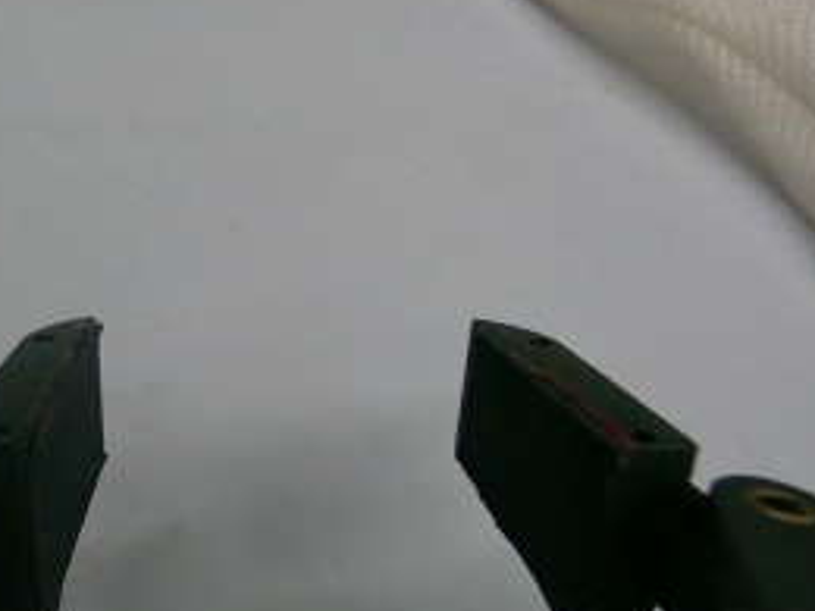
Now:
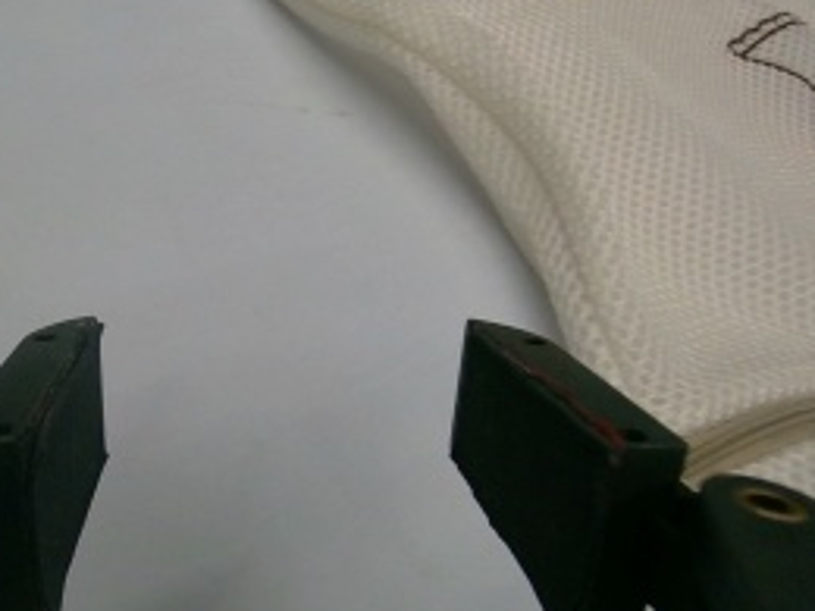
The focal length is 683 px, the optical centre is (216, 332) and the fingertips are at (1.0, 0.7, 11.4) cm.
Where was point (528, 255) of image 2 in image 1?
out of view
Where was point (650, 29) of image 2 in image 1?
out of view
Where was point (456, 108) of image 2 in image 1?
[746, 79]
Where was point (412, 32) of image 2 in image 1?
[700, 10]
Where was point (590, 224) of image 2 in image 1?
out of view
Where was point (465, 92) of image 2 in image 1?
[757, 64]
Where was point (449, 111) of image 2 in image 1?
[738, 83]
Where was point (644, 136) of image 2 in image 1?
out of view
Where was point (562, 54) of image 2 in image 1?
out of view
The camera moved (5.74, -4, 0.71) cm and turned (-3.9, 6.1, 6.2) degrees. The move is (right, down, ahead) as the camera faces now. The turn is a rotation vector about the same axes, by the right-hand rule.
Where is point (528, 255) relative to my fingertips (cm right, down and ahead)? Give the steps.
In image 1: out of view, so can't triangulate
Depth ≈ 19.9 cm
Right of the camera = (x - centre x) × depth / focal length = (528 - 216) × 19.9 / 683 = 9.1 cm
Down from the camera = (y - centre y) × depth / focal length = (255 - 332) × 19.9 / 683 = -2.2 cm
From the fingertips = (right, down, depth) - fingertips = (9.1, -2.2, 19.9) - (1.0, 0.7, 11.4) = (8.1, -2.9, 8.5) cm
Between the fingers? no
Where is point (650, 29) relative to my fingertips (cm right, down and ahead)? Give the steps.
In image 1: out of view, so can't triangulate
Depth ≈ 27.2 cm
Right of the camera ≈ 17.5 cm
Down from the camera ≈ -12.2 cm
From the fingertips = (right, down, depth) - fingertips = (17.5, -12.2, 27.2) - (1.0, 0.7, 11.4) = (16.5, -12.9, 15.8) cm
Between the fingers? no
